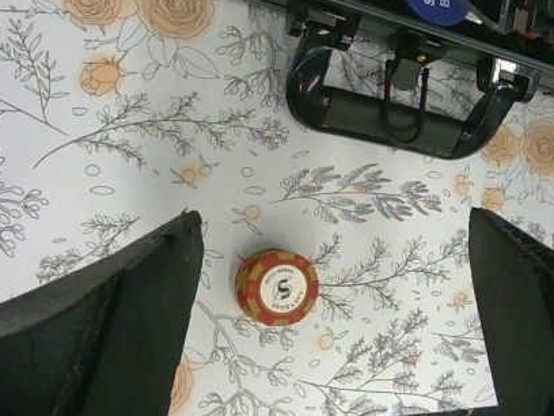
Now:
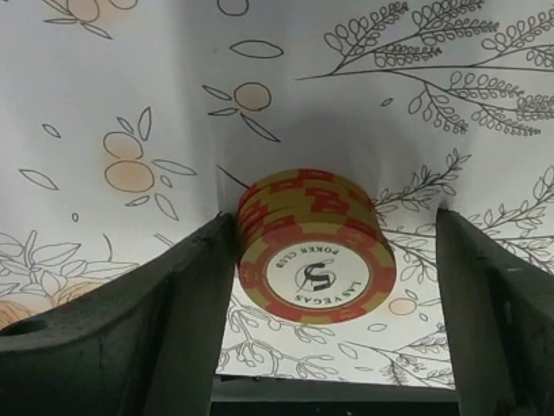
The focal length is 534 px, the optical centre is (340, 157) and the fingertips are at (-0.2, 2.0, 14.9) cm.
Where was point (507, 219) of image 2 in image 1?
[364, 270]
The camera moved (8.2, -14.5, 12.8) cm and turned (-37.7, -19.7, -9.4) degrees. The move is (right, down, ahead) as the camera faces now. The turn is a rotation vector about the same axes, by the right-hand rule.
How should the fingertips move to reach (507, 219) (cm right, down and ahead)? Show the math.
In image 1: (364, 270)
Lens distortion: small
Without the rotation = (364, 270) rotated by (37.7, 19.7, 9.4) degrees = (587, -88)
Shift in y = -88 - 219 = -307 px
Pixels from centre = -88 - 157 = -245 px
Depth = (focal length * move down - pixels from centre * move ahead) / shift = (534 * (-14.5) - (-245) * 12.8) / (-307) = (-7743 - (-3136)) / (-307) = -4607 / (-307) = 15.0 cm
Right of the camera = (x - centre x) * depth / focal length = (507 - 340) * 15.0 / 534 = 4.7 cm
Down from the camera = (y - centre y) * depth / focal length = (219 - 157) * 15.0 / 534 = 1.7 cm
From the fingertips = (right, down, depth) - fingertips = (4.7, 1.7, 15.0) - (-0.2, 2.0, 14.9) = (4.9, -0.3, 0.1) cm
If I closed now, would that point be between the fingertips? maybe
